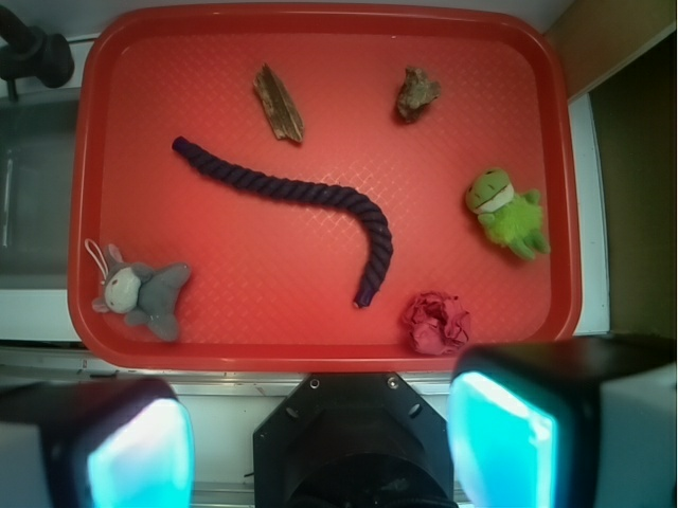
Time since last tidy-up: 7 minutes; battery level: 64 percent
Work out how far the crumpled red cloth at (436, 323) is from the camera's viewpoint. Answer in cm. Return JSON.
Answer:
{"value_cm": 26.3}
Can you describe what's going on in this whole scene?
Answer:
A tray holds a handful of spread-out items: two small soft toys, a dark twisted rope-like piece, a crumpled reddish-pink item and two rough brown pieces. Two glowing gripper fingers reach in from the bottom of the view. Part of a sink and a faucet can be seen off to the left.
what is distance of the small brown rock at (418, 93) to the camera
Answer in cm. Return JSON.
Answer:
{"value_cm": 26.5}
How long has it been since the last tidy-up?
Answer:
It has been 7 minutes since the last tidy-up.
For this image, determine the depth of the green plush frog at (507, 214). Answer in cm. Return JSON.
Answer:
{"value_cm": 26.7}
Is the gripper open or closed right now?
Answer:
The gripper is open, with its two fingers spread wide apart.
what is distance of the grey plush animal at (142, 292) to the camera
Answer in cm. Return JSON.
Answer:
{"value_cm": 25.5}
